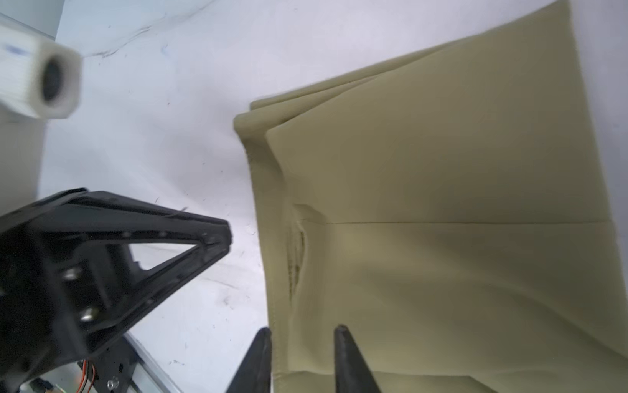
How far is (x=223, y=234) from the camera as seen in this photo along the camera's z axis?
14.3 cm

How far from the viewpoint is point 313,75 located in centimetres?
21.9

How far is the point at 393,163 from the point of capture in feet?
0.597

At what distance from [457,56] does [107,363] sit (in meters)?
0.452

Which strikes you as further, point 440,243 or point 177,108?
point 177,108

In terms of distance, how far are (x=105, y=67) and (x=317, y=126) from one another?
0.327 meters

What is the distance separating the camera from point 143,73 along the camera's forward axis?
0.300 metres

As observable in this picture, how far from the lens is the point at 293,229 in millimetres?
219

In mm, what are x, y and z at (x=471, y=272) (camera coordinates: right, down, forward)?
(99, 45, 168)

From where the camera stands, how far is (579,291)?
0.489 feet

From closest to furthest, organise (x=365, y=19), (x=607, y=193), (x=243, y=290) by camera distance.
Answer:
(x=607, y=193)
(x=365, y=19)
(x=243, y=290)

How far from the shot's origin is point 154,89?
291mm

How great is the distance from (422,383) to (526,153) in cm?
15.4

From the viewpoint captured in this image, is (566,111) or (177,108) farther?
(177,108)

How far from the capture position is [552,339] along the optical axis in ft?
0.499

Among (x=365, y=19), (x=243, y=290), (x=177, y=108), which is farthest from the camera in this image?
(x=177, y=108)

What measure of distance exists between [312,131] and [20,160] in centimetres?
16.0

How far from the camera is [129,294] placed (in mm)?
129

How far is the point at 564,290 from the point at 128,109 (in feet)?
1.403

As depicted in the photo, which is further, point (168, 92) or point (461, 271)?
point (168, 92)

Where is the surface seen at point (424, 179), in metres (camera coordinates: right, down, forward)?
(0.073, -0.011, 0.175)

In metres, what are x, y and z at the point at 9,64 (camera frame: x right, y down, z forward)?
(-0.114, -0.046, 0.091)

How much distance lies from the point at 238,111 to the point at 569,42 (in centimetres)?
24.3
